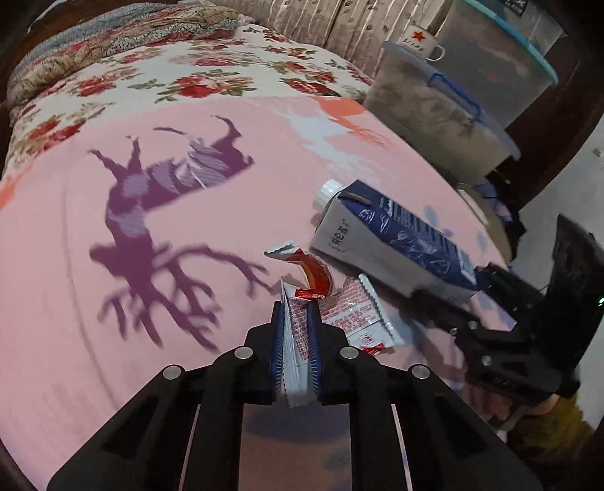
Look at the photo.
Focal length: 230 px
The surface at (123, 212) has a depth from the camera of fourteen centimetres.
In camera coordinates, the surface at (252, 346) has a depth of eight centimetres.
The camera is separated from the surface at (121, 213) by fourteen centimetres.
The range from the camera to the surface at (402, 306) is seventeen centimetres.
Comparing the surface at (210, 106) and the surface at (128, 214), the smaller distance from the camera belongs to the surface at (128, 214).
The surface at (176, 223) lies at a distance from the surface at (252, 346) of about eleven centimetres.
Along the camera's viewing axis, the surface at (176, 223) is fifteen centimetres out.
